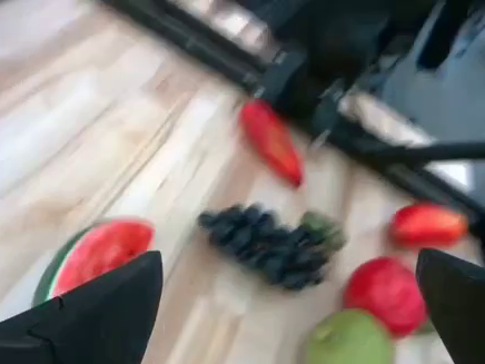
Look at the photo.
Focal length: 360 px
The vertical direction in the picture that takes the watermelon slice to the green pear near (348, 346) is down.
For the red fruit near (265, 127) to get to the green pear, it must be dragged across the image to the right.
Horizontally in the image, the watermelon slice is, relative to the green pear, to the left.
the on-screen vertical direction for getting the green pear to the red fruit near (265, 127) is up
Pushing the red fruit near (265, 127) to the green pear moves it, in depth from the camera, closer
Camera depth of the watermelon slice relative to the red fruit near (265, 127): closer.
